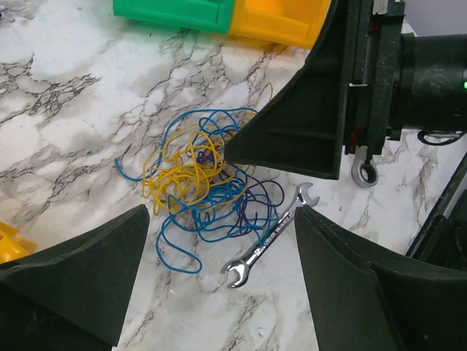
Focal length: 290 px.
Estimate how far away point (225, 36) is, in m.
0.353
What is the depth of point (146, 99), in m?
0.290
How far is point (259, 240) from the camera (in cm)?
29.2
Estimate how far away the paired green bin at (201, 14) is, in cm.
30.1
